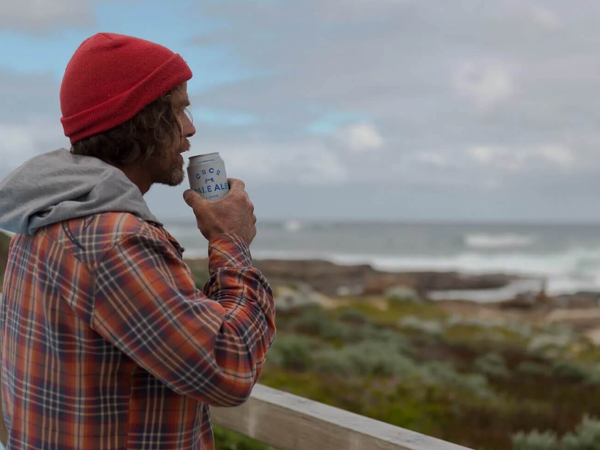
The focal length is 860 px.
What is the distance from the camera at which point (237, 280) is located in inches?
65.9

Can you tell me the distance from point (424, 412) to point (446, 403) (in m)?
0.64

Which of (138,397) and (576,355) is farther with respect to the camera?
(576,355)

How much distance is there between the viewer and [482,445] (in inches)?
294

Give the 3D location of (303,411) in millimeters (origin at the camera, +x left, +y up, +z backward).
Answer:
(-12, -631, -2888)

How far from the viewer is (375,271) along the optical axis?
42245 millimetres

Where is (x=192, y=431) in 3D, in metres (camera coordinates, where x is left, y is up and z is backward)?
(0.21, -0.40, -1.65)

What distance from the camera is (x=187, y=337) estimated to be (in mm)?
1513

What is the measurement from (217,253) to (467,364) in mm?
11528

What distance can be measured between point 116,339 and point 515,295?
35.4m

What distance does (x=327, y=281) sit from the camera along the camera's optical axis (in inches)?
1471

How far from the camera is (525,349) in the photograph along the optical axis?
1539cm

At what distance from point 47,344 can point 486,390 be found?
9.35 meters

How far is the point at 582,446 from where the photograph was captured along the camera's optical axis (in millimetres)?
6840

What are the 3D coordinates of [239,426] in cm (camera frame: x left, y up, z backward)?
(23, -78, -330)

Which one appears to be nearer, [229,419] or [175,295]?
[175,295]

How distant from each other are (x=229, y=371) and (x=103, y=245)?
32 centimetres

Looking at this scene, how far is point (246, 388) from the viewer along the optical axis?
1.57 m

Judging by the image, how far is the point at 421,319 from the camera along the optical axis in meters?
21.7

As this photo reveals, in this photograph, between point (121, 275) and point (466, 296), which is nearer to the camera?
point (121, 275)

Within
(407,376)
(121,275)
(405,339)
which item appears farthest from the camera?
(405,339)

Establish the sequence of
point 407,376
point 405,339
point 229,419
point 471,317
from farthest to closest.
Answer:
point 471,317 → point 405,339 → point 407,376 → point 229,419

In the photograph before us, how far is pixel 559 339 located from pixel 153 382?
1671 centimetres
